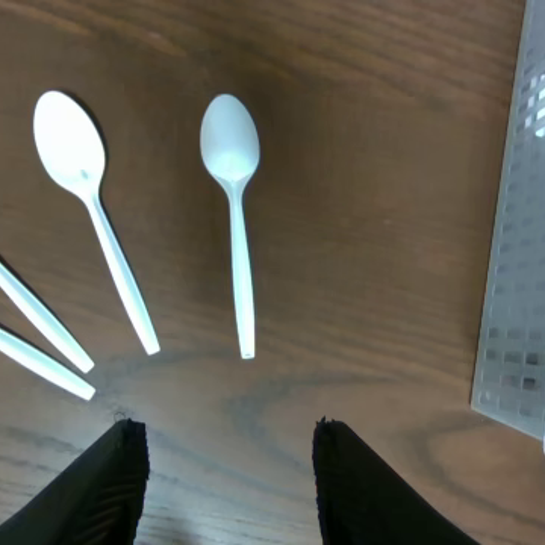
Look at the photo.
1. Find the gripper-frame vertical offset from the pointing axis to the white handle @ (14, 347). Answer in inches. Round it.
Down 4 in.
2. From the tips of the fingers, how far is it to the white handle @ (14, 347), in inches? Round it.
9 in.
